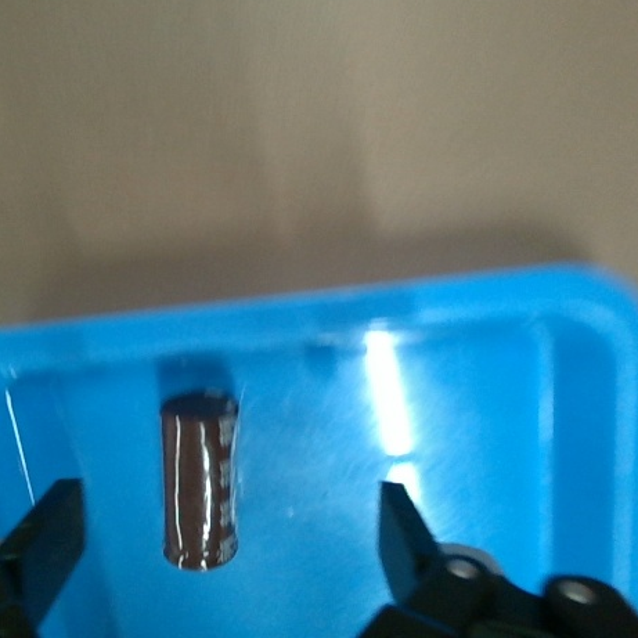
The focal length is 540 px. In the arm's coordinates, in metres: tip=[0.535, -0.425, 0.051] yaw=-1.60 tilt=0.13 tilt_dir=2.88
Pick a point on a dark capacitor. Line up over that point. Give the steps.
Dark capacitor: pixel (197, 479)
Going straight down, the gripper lands at: (240, 455)
Error right in the image ≈ -0.014 m
Error up in the image ≈ -0.002 m
Image right, in the arm's axes = (cos(yaw), sin(yaw)) = (cos(-1.60), sin(-1.60)) = (-0.029, -1.000)
Image up, in the arm's axes = (-sin(yaw), cos(yaw)) = (1.000, -0.029)
Move = error right × image right + error up × image up = -0.014 × (-0.029, -1.000) + (-0.002) × (1.000, -0.029) = (-0.002, 0.014) m
Target = tip + move = (0.535, -0.425) + (-0.002, 0.014) = (0.533, -0.411) m
Length of the move = √((-0.002)² + 0.014²) = 0.014 m
Lined up already (within 0.02 m)? 0.014 < 0.02, so yes
